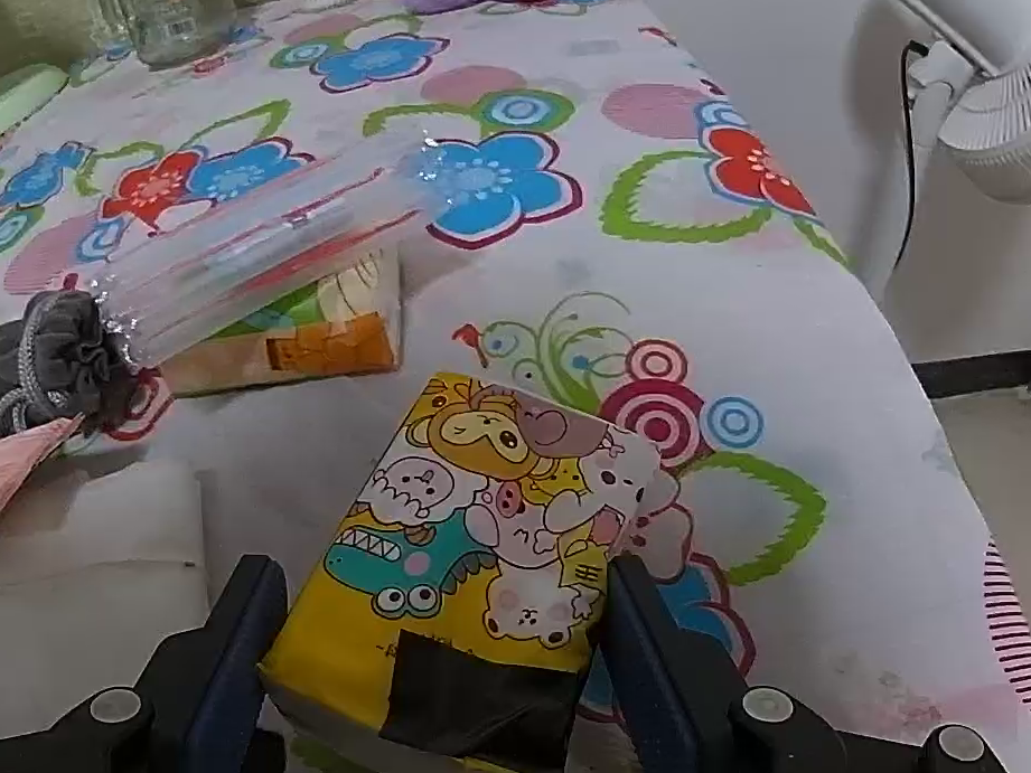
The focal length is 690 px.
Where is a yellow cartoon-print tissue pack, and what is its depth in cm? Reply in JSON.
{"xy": [436, 652], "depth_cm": 10.0}
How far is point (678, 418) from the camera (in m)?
0.17
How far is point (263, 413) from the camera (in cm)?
19.3
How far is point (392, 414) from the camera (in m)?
0.18
